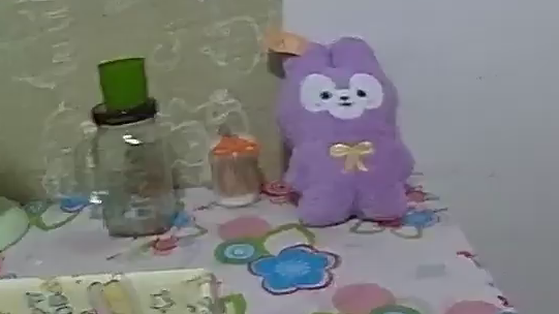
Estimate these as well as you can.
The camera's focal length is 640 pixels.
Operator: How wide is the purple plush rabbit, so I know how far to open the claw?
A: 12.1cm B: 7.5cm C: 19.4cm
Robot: A
